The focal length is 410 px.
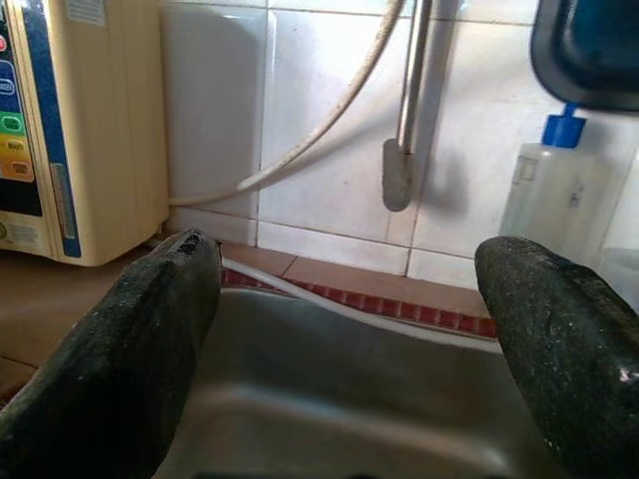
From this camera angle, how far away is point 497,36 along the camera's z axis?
0.380 metres

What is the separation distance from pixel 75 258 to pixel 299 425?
28.6cm

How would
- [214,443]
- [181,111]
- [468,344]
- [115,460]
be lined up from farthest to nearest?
[181,111], [214,443], [468,344], [115,460]

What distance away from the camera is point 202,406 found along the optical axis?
1.427ft

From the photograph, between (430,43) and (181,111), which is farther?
(181,111)

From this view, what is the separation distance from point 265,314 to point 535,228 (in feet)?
0.918

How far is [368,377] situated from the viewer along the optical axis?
416 mm

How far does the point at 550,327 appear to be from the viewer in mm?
72

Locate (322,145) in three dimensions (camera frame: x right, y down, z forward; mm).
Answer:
(5, -98, 449)

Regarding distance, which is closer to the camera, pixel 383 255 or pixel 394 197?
pixel 394 197

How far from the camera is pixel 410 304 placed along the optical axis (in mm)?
414

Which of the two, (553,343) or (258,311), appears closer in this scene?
(553,343)

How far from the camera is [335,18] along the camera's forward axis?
0.409m

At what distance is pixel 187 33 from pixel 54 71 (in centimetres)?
17.6

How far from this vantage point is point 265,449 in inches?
16.33

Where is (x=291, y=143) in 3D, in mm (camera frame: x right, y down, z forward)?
(-32, -103, 459)

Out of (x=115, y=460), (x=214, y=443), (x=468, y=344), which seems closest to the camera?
(x=115, y=460)

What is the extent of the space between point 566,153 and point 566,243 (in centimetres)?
8.9

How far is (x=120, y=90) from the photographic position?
0.367m

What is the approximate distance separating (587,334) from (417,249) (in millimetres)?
405

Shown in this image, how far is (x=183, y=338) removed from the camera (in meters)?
0.073

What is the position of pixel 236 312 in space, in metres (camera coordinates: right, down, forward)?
(-0.088, 0.086, 0.428)

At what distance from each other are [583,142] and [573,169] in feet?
0.202
